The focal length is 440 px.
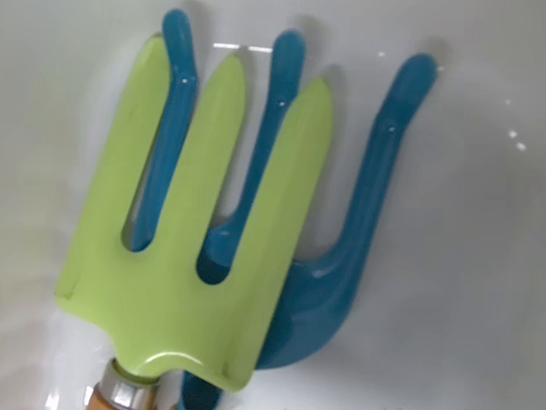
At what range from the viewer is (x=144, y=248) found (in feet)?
0.44

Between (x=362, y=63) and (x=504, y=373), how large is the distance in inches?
3.67

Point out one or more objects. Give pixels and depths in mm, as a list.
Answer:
- blue yellow-handled hand rake (345, 259): 136 mm
- lime-green fork (175, 259): 131 mm

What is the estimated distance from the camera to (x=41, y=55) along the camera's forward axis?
4.08 inches

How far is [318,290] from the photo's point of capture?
0.14 m

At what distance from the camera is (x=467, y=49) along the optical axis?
136mm

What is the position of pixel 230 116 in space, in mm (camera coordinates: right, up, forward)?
(-14, 24, 134)

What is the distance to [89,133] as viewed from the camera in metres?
0.14

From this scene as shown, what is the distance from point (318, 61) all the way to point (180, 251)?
0.217ft

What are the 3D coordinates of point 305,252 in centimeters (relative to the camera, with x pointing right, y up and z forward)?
(0.9, -1.4, 14.0)

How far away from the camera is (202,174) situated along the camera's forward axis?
13.3 cm

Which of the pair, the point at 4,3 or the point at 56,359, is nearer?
the point at 4,3

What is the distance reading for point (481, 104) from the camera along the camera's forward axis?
14.1cm

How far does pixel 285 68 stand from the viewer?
135 mm

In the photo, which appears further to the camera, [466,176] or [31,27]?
[466,176]

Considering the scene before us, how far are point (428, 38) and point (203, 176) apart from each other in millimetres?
69

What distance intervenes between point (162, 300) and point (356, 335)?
60 mm
